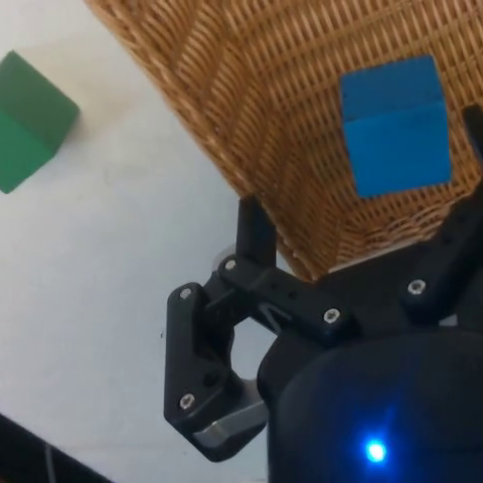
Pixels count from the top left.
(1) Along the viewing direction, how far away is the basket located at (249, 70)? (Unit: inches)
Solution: 13.6 inches.
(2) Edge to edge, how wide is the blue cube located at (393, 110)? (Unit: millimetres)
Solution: 50 millimetres.
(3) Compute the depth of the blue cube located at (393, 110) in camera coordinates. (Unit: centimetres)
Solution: 30.3 centimetres.
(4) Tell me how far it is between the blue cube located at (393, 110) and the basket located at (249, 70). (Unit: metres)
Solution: 0.092 metres.
